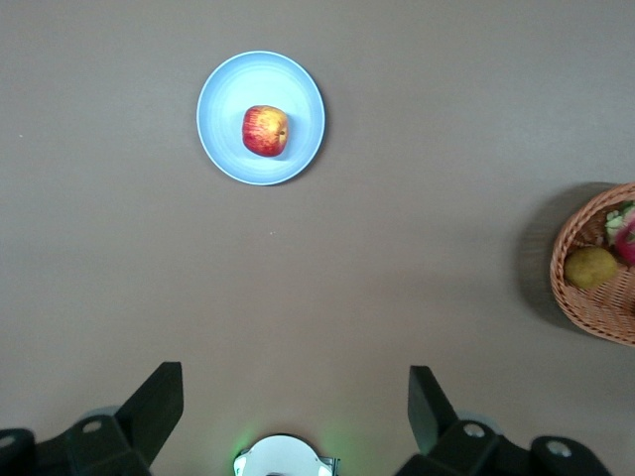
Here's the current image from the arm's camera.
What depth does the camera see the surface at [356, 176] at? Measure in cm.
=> 62.0
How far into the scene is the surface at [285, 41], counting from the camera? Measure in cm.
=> 58.6
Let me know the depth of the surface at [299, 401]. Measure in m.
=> 0.710
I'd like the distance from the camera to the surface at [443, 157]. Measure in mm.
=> 605
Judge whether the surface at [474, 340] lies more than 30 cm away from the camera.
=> Yep.
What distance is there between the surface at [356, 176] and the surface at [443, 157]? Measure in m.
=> 0.139
